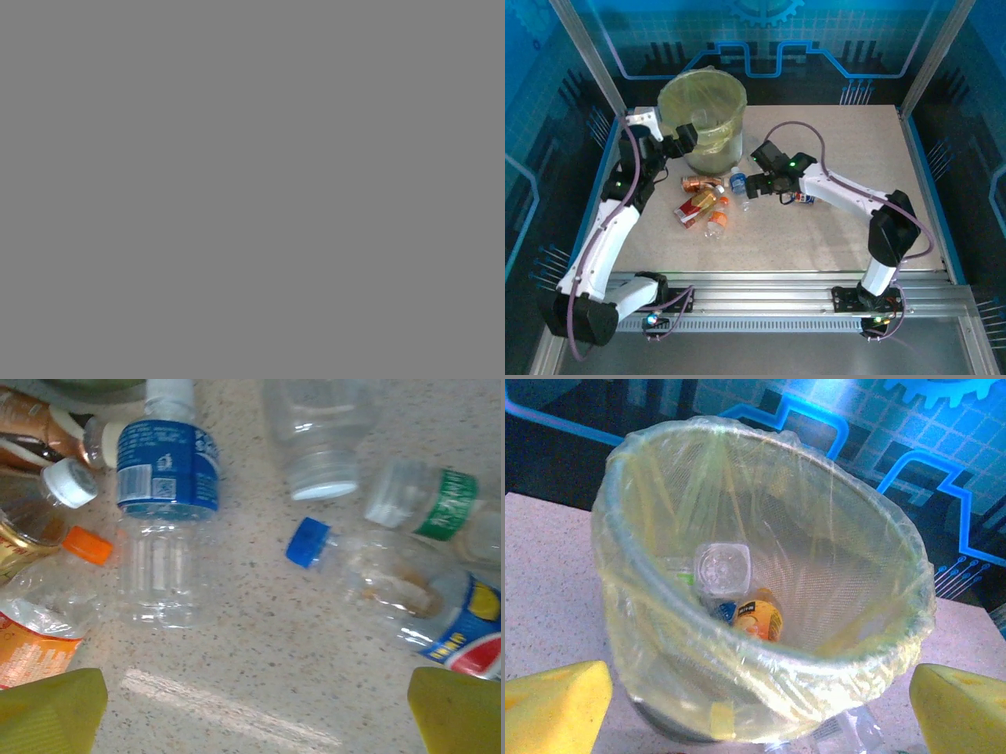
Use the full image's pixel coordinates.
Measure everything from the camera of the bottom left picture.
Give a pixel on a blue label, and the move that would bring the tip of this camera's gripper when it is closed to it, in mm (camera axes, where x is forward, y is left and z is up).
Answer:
[166,464], offset (75, 48, 93)

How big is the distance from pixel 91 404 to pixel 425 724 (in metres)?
0.28

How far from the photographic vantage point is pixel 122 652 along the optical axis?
237 millimetres

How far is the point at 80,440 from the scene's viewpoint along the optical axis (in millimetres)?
203

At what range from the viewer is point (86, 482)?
206 mm

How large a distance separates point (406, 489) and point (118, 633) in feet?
0.73

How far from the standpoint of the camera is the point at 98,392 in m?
0.22

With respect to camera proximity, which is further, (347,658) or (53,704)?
(347,658)

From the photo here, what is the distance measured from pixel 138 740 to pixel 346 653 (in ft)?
0.56

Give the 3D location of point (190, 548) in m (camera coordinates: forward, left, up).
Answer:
(0.206, 0.041, 0.014)

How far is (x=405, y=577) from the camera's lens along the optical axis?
0.571 feet

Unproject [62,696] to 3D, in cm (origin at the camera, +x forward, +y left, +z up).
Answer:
(7.4, 4.6, -3.1)

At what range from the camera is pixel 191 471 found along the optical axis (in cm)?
17.3

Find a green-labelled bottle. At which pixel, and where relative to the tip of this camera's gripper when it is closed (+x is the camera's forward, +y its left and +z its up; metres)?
[446, 512], offset (0.070, -0.103, 0.066)

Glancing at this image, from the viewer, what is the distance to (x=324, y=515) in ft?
0.71

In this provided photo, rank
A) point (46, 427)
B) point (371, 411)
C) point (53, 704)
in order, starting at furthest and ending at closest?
point (46, 427) > point (371, 411) > point (53, 704)

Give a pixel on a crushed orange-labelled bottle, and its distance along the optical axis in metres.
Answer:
(31, 644), 0.193 metres

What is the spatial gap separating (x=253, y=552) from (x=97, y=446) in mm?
129

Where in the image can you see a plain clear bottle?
[313,433]

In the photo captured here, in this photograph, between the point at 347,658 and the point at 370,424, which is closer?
the point at 370,424

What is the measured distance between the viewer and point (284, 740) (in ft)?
0.72
